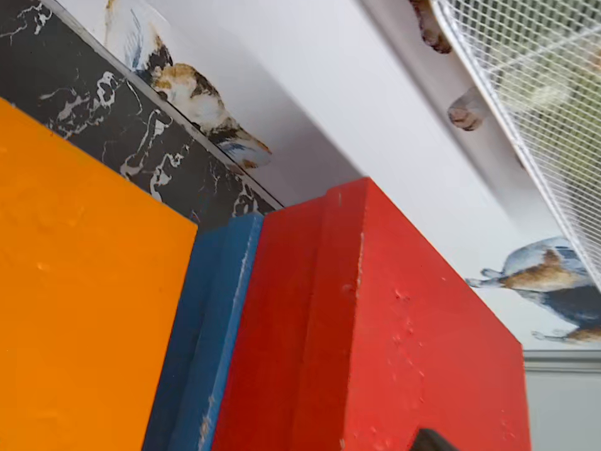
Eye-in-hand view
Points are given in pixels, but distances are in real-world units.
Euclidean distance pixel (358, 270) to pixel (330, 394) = 8.3 centimeters
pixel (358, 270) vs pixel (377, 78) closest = pixel (358, 270)
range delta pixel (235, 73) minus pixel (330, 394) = 22.4 centimeters
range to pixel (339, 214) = 36.1 centimeters
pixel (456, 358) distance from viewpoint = 41.1 centimeters
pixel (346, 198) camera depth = 36.8 centimeters
